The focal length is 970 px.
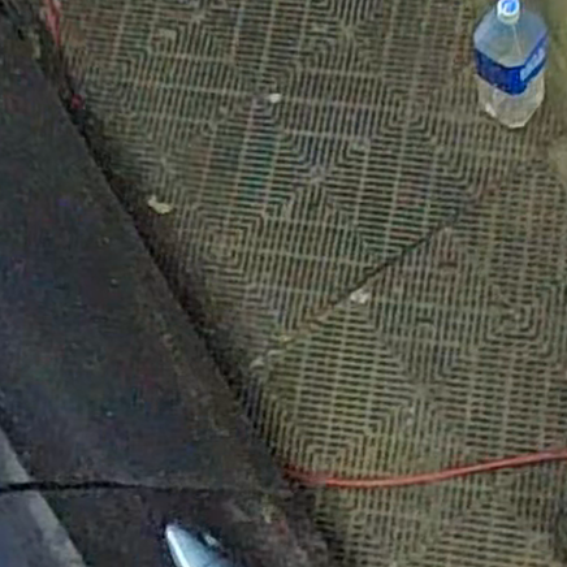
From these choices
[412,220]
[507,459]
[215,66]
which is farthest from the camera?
[215,66]

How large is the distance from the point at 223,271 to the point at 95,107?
14.85 inches

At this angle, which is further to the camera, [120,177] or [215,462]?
[120,177]

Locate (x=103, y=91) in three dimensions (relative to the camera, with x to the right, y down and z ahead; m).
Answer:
(-0.315, -0.342, 1.818)

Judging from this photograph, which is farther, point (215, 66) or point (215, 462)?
point (215, 66)

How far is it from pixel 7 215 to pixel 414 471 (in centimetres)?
78.9

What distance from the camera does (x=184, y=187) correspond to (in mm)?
1798

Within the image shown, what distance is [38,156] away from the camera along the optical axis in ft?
5.695

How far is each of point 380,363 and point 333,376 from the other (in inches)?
3.20

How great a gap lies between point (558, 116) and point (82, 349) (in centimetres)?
89.4

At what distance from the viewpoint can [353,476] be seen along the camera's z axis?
5.145 feet

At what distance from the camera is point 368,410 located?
1.608 meters

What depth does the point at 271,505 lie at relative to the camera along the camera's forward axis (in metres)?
1.548

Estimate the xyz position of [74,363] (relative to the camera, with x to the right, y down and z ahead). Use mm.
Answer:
(-324, 127, 1614)

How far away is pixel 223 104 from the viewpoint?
183.1cm

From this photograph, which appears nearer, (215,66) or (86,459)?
(86,459)

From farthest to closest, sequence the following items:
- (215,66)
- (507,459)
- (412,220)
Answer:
(215,66), (412,220), (507,459)

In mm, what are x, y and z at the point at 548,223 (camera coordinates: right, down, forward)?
(454, -104, 1631)

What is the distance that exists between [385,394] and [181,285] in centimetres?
39.8

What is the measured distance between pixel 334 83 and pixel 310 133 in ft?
0.336

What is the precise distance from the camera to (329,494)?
155.7cm

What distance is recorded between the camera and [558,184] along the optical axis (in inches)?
64.58

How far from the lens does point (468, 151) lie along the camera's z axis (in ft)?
5.552
